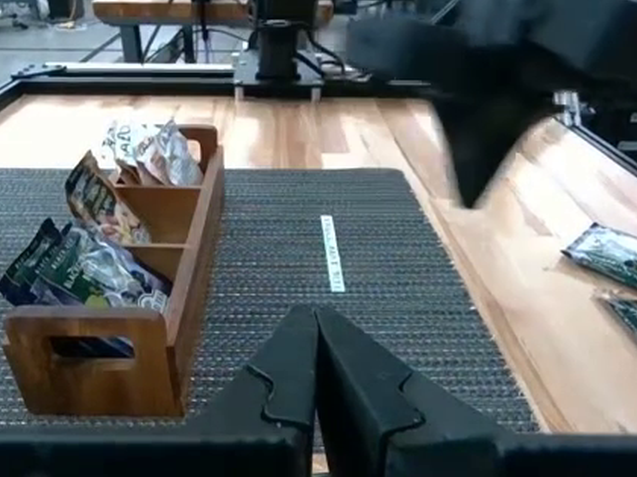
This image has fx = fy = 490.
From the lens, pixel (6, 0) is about 342.9 cm away.
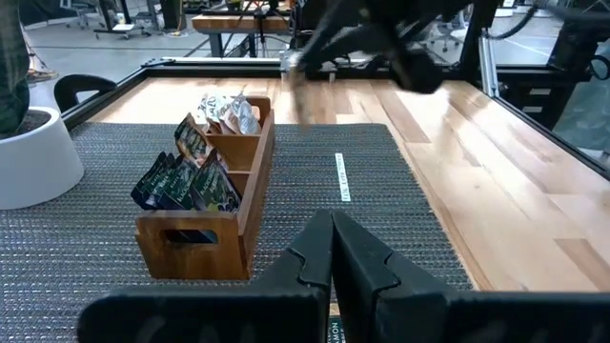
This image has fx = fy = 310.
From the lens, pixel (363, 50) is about 28.6 cm away.
